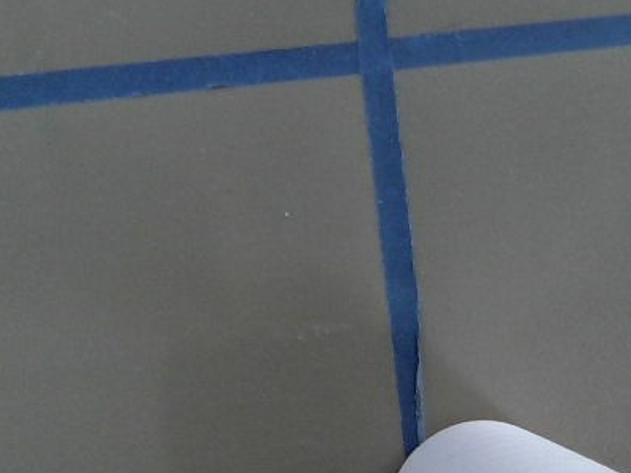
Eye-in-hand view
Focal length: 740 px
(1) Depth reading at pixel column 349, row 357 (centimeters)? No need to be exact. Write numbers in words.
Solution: twenty-three centimetres
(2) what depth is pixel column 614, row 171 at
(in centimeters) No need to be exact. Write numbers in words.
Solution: twenty-three centimetres
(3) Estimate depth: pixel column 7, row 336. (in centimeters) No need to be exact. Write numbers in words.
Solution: twenty-two centimetres
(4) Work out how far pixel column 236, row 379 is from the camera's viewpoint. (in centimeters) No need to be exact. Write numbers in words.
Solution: twenty-three centimetres
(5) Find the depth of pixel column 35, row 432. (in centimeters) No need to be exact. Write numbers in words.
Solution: twenty-two centimetres
